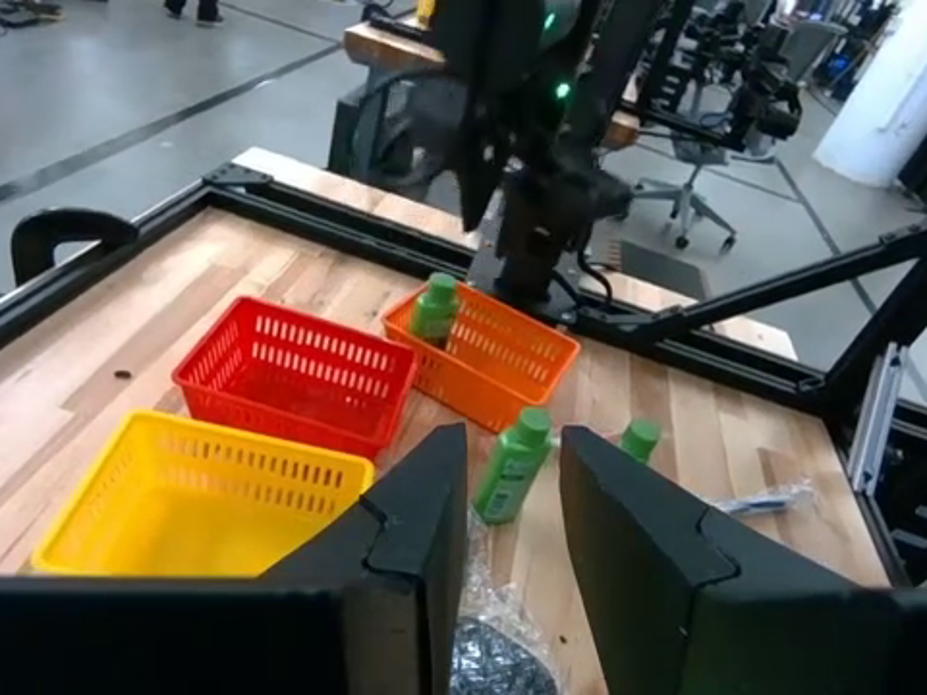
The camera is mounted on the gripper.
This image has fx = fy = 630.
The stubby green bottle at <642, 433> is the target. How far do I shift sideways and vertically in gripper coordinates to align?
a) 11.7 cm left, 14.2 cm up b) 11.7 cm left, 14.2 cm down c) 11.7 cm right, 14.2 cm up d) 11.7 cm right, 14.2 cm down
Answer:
d)
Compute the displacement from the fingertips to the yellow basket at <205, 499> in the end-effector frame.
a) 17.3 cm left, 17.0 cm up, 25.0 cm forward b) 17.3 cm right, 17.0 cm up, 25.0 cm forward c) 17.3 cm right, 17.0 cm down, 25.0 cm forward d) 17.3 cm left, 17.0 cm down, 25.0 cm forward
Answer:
d)
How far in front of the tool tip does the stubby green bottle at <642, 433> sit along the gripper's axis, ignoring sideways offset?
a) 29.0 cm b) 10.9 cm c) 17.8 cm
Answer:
a)
